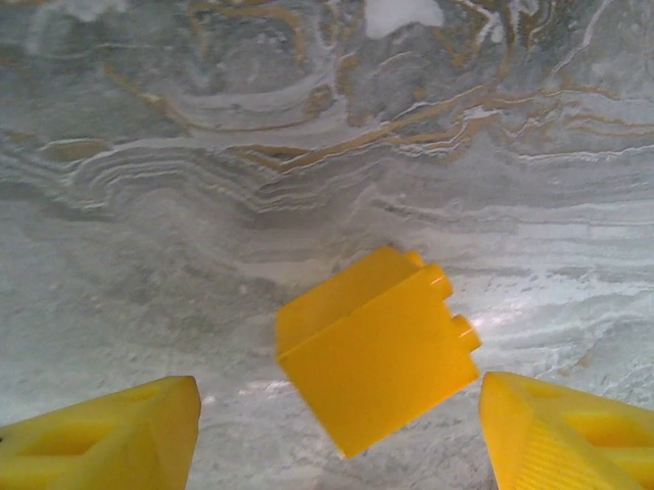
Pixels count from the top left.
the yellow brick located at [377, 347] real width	38mm
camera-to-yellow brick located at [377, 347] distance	90mm
